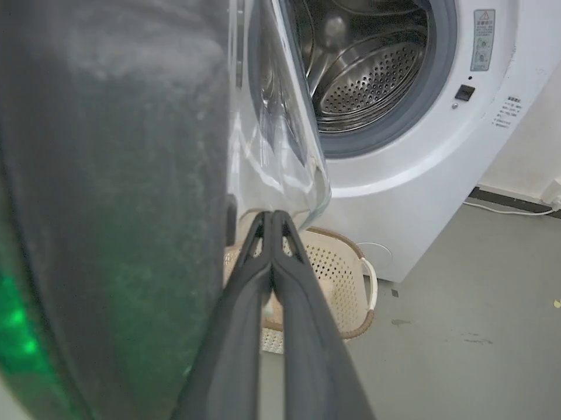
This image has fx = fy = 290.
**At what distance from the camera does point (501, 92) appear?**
Roughly 40.3 centimeters from the viewpoint.

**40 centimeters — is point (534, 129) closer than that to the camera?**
No

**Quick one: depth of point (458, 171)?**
The depth is 49.4 centimeters.

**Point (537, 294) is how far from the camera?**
Roughly 80.2 centimeters from the viewpoint.

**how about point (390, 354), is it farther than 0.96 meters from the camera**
No

